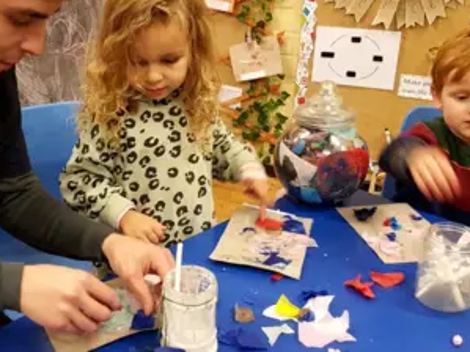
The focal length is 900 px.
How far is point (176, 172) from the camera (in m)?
1.592
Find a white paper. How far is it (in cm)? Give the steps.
Location: (357, 57)
Opposite edges: (315, 54), (396, 60)
Apparent size = √((396 - 315)² + (60 - 54)²) = 81 px
Actual size ≈ 26.9 cm
Depth = focal length × actual size / apparent size = 900 × 26.9 / 81 = 298.9 cm
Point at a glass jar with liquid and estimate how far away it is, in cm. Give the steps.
Location: (448, 267)
Opposite edges: (442, 311), (455, 223)
Apparent size = √((455 - 442)² + (311 - 223)²) = 89 px
Actual size ≈ 12.6 cm
Depth = focal length × actual size / apparent size = 900 × 12.6 / 89 = 127.4 cm
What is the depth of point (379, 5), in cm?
283.7
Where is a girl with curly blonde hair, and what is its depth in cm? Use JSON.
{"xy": [154, 115], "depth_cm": 158.8}
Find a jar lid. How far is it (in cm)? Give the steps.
Location: (324, 110)
Opposite edges: (294, 113), (349, 110)
Apparent size = √((349 - 294)² + (113 - 110)²) = 55 px
Actual size ≈ 9.4 cm
Depth = focal length × actual size / apparent size = 900 × 9.4 / 55 = 153.8 cm
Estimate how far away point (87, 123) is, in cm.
155.8
